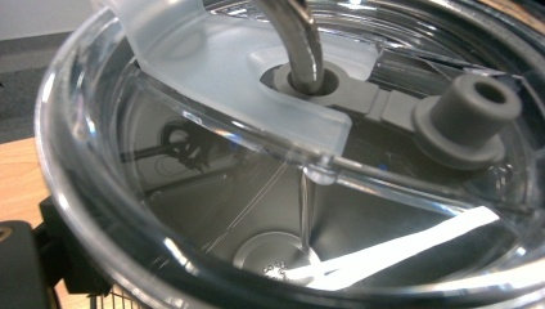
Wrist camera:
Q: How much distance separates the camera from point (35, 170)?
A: 0.27 metres
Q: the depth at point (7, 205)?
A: 0.25 metres
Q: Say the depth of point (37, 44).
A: 1.39 metres
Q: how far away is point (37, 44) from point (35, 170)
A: 1.57 metres
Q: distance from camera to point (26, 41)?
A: 1.39 metres
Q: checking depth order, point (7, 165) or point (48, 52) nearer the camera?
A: Point (7, 165)
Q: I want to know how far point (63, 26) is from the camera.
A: 1.36 metres
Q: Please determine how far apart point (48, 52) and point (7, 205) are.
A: 1.51 metres
